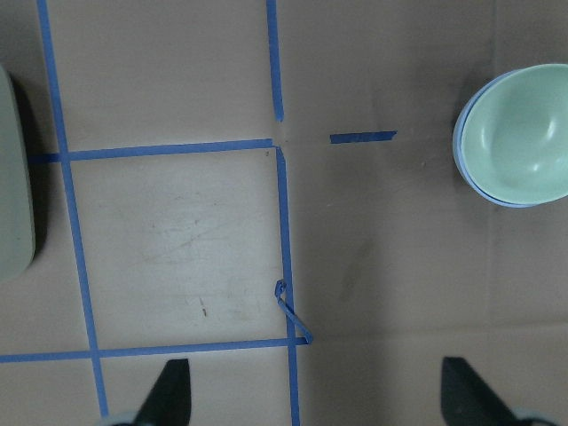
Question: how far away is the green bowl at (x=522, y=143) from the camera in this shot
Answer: 44.3cm.

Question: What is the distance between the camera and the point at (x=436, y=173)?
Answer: 46.6cm.

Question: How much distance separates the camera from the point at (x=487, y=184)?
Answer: 42.6cm.

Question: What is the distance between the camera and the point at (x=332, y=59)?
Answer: 44.1cm.

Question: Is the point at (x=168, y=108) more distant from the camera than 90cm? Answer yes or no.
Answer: No.

